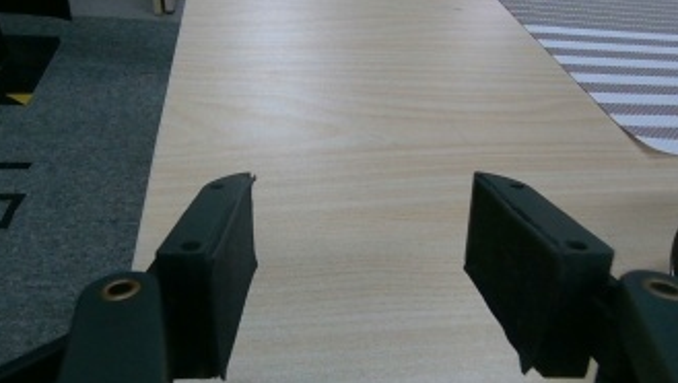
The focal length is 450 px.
Prompt: In this picture, how far from the camera is pixel column 5, row 112 (mm)? No need to be exact.
Response: About 1178 mm.

Prompt: Need depth of the grey-and-white striped placemat located at column 652, row 44 from the camera. (Unit: mm) No need to be exact.
Response: About 348 mm.

Prompt: Between pixel column 646, row 118 and pixel column 590, row 266, which is nearer the lens?
Response: Pixel column 590, row 266.

